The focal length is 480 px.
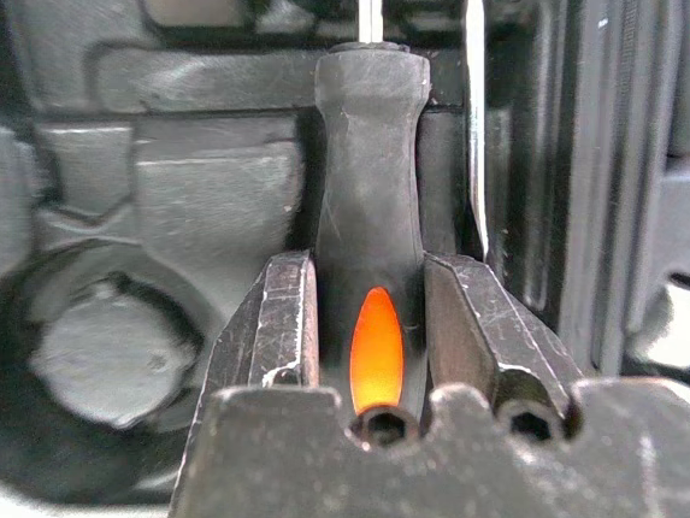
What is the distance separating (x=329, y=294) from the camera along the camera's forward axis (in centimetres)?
9.5

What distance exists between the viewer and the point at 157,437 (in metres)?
0.107

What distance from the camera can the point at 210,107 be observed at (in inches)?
3.85

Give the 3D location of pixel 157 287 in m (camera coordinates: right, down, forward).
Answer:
(-0.040, 0.006, 0.100)

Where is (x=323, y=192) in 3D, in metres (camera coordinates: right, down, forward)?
(-0.004, -0.014, 0.096)

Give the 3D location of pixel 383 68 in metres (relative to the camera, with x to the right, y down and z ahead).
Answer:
(0.007, -0.034, 0.085)

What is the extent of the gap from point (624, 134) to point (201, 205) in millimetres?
89

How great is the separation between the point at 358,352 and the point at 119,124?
6.7 centimetres

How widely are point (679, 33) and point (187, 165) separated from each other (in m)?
0.103

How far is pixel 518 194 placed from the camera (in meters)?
0.107

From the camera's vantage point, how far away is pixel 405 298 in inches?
3.70

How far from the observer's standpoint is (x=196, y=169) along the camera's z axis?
0.095 metres

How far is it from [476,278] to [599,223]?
0.040 meters

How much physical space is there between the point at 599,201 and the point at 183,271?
8.9 cm

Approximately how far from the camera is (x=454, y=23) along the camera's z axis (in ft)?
0.327

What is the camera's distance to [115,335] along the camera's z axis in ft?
0.327

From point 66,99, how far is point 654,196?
12.5cm

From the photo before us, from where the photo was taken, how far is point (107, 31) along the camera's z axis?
3.65 inches
